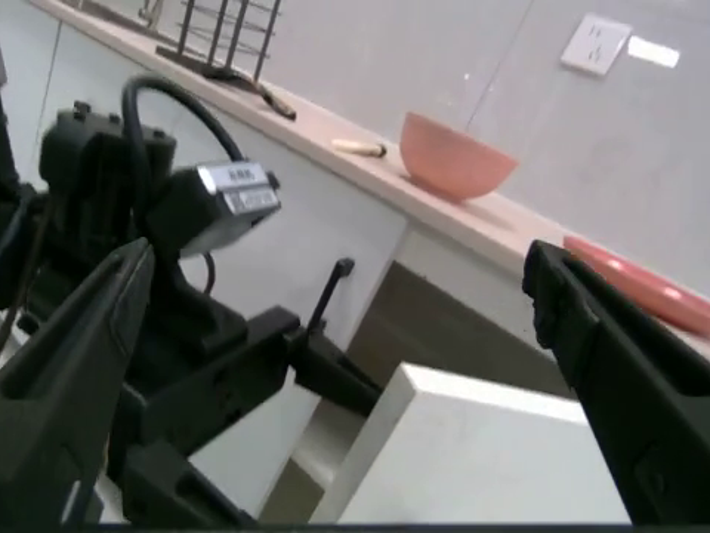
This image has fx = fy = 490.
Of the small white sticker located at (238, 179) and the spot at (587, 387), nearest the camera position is the spot at (587, 387).
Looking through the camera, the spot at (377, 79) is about 45.7 inches away.
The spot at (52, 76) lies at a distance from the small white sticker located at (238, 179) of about 36.1 inches.
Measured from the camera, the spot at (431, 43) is 42.9 inches away.
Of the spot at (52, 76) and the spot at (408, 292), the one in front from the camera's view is the spot at (408, 292).
